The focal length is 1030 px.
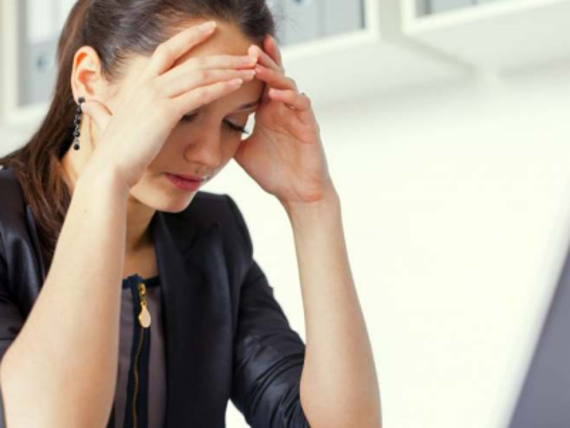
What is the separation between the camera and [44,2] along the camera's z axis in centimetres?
232

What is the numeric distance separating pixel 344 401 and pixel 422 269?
0.96 m

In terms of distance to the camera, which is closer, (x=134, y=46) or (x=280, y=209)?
(x=134, y=46)

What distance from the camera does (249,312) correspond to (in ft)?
4.72

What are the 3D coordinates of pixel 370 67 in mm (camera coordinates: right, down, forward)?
(167, -286, 2016)

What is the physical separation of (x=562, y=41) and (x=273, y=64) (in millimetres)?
834

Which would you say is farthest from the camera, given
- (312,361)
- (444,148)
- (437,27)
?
(444,148)

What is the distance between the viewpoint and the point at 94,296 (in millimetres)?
954

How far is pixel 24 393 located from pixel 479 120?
136 centimetres

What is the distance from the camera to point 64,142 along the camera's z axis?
137 cm

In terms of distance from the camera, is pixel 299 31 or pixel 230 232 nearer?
pixel 230 232

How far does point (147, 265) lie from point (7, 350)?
42 cm

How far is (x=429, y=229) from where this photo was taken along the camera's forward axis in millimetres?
2118

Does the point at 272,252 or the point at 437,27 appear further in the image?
the point at 272,252

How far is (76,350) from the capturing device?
93 centimetres

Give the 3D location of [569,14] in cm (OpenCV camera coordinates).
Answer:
(47, -33, 172)

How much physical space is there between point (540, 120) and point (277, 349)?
0.88 metres

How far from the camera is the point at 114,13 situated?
1.29 metres

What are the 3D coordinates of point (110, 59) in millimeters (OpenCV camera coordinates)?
(-216, -192, 1273)

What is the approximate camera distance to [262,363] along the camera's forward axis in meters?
1.36

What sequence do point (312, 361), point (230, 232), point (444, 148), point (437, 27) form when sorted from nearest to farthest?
point (312, 361) < point (230, 232) < point (437, 27) < point (444, 148)

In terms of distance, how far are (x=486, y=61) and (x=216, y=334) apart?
36.8 inches

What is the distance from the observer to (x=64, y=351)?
92 cm
